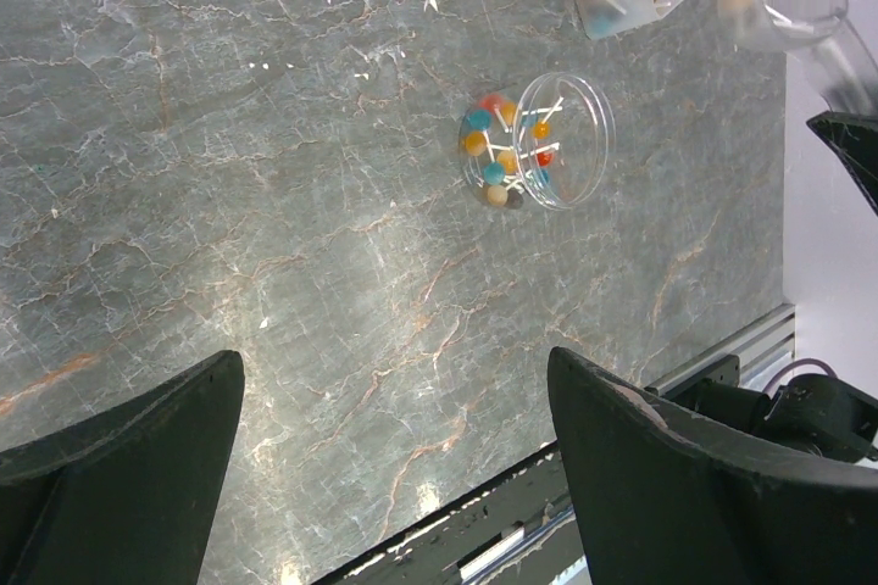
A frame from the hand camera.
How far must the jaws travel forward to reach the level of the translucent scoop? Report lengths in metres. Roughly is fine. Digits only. 0.21
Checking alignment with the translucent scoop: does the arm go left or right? right
